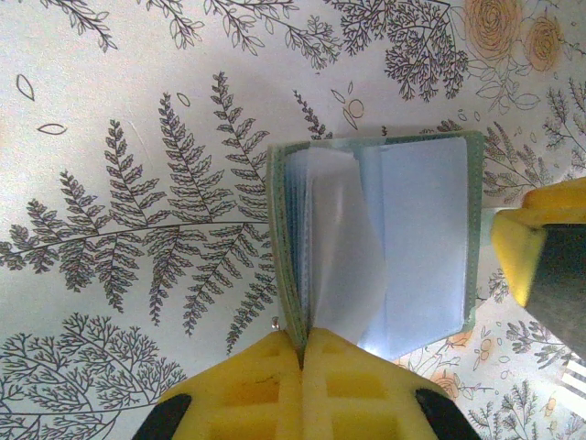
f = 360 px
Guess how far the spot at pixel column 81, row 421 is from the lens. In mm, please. 119 mm
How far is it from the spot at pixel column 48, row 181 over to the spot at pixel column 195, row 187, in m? 0.043 m
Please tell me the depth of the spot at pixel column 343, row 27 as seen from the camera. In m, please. 0.138 m
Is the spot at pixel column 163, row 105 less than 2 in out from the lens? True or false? False
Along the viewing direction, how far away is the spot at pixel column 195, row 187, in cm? 12.3 cm
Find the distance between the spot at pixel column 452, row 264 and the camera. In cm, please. 17.0 cm
